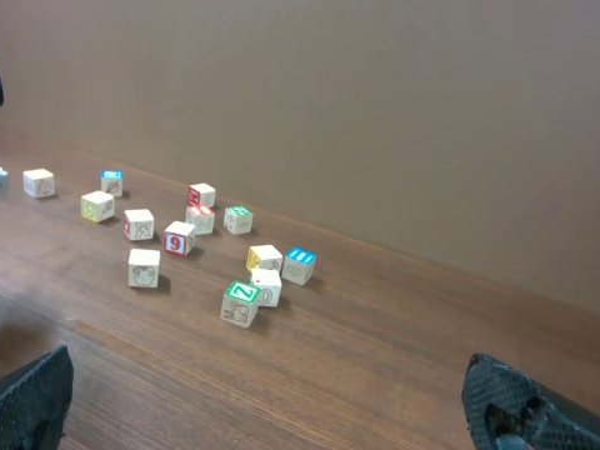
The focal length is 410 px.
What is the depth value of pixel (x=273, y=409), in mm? 312
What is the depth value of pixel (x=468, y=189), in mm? 575
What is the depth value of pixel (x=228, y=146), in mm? 658
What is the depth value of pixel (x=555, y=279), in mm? 584
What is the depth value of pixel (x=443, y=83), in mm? 537
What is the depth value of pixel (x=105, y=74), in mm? 678
